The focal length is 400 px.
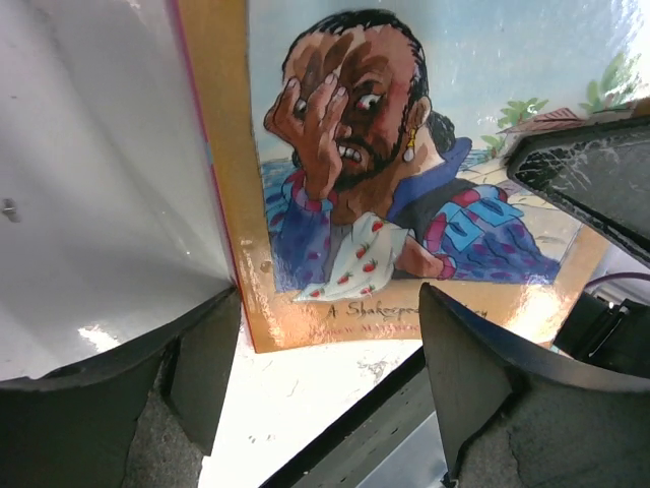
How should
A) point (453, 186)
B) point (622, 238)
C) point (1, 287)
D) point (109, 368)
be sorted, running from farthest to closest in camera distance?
point (453, 186) > point (622, 238) > point (1, 287) > point (109, 368)

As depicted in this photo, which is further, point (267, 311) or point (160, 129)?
point (267, 311)

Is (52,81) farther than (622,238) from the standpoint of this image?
No

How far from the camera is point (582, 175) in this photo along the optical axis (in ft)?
0.38

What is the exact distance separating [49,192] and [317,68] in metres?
0.08

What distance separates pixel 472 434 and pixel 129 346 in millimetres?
82

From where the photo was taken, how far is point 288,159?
125 mm

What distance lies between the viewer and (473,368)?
0.299 ft

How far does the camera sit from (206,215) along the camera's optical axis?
0.12m

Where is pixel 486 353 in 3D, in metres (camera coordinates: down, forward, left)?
(0.023, 0.085, -0.033)

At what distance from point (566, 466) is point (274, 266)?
4.33 inches

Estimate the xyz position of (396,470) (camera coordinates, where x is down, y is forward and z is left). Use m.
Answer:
(0.265, 0.466, -0.078)

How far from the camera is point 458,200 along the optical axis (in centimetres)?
15.3

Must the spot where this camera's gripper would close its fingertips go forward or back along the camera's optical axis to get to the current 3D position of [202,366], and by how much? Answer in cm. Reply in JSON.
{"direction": "back", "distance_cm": 3.8}

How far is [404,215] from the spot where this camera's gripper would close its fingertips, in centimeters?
4.2

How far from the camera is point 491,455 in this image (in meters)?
0.08

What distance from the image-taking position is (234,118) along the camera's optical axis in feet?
0.37

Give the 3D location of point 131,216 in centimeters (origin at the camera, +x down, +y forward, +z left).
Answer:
(-0.8, 11.0, 5.5)

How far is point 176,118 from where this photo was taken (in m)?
0.10

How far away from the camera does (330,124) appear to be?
0.12 metres

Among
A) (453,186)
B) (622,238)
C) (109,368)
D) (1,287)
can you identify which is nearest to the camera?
(109,368)

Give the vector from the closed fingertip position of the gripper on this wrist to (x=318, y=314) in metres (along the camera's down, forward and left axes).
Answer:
(0.012, 0.027, 0.004)

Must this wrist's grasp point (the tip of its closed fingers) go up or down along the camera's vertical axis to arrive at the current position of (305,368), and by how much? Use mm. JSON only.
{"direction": "down", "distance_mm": 48}

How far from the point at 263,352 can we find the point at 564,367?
13.3 cm

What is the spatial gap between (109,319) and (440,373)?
0.10 meters

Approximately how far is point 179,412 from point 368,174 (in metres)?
0.09
